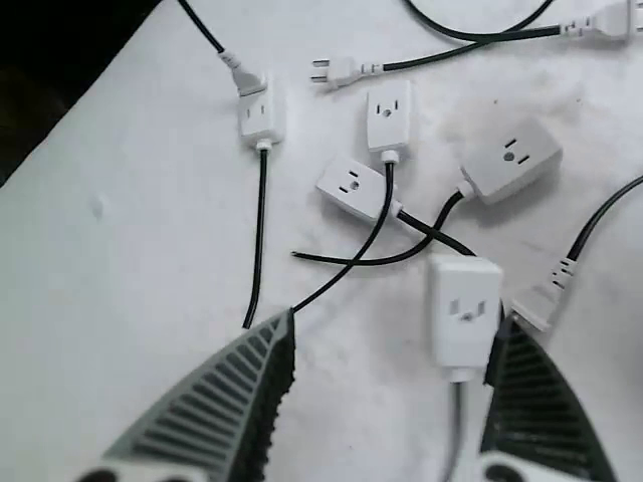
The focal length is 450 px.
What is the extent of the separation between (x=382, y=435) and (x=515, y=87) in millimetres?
222

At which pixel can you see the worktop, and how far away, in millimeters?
[121,251], 378 millimeters

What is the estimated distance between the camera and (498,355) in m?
0.103

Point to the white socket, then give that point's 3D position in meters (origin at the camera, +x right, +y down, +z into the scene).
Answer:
(463, 300), at (0.056, 0.023, 0.181)

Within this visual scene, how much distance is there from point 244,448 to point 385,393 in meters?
0.200

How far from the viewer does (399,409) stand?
0.264m

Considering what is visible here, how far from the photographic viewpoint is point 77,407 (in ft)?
1.182

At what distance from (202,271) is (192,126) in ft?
0.408

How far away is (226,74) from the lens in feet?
1.219

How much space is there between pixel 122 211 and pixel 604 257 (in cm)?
35.3

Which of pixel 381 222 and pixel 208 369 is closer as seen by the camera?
pixel 208 369

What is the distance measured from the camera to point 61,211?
41.9 cm

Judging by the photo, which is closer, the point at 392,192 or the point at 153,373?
the point at 392,192

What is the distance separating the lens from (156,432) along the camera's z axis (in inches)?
3.28

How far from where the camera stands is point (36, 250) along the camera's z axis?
1.383ft

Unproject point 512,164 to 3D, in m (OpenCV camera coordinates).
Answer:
(0.104, -0.043, 0.249)

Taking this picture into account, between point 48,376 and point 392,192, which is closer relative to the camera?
point 392,192

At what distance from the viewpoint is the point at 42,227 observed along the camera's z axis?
42.5cm

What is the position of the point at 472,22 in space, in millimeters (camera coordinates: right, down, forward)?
(98, -143, 297)
